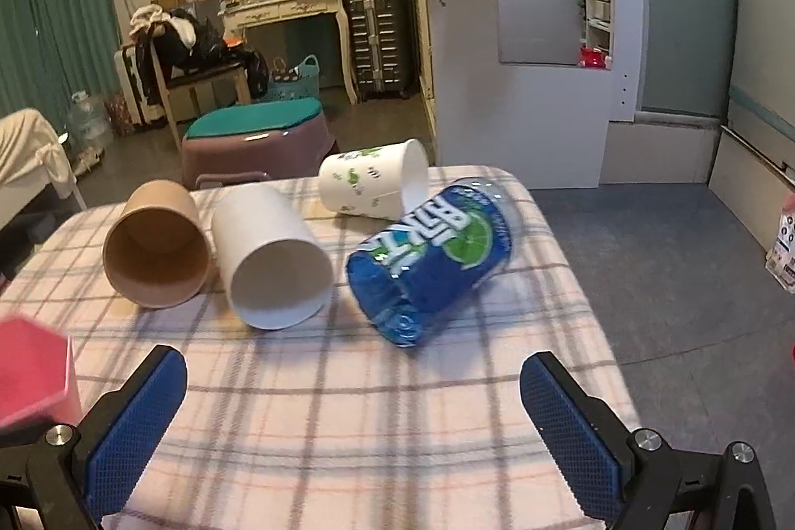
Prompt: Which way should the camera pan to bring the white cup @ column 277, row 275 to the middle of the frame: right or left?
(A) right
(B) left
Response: B

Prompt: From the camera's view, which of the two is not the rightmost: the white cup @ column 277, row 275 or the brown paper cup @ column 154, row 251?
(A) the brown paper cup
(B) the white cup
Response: A

